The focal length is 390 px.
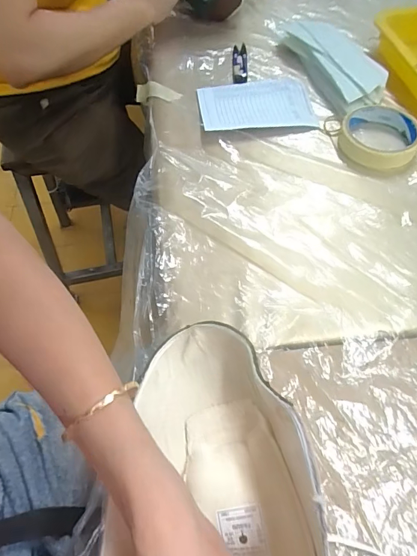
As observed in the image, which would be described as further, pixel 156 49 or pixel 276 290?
pixel 156 49

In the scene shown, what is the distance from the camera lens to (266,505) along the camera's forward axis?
256 mm

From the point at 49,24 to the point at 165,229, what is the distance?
30.4 centimetres

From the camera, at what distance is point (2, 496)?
1.170 ft

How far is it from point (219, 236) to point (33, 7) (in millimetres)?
356

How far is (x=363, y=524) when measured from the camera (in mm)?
277

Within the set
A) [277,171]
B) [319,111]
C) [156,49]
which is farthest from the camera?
[156,49]

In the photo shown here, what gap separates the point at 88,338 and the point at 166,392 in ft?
0.312

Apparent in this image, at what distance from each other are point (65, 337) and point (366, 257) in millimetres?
289

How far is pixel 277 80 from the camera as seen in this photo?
0.537 m

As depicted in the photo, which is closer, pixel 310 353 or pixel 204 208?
pixel 310 353

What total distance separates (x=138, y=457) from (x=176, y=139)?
15.09 inches

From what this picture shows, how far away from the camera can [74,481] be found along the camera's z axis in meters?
0.396

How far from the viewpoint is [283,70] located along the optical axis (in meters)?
0.550

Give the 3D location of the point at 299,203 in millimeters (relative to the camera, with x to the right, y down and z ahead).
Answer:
(98, -80, 423)

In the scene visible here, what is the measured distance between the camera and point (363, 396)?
0.323m

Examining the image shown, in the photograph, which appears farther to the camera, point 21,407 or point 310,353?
point 21,407

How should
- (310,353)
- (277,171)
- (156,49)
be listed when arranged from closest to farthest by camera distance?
(310,353)
(277,171)
(156,49)

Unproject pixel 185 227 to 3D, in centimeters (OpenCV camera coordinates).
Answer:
(-2.4, -5.3, 41.3)

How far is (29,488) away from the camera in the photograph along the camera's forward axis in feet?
1.212

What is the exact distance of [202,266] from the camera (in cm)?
38.8

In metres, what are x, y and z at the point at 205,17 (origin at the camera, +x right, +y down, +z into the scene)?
(-0.005, -0.413, 0.617)

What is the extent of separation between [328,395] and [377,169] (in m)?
0.276
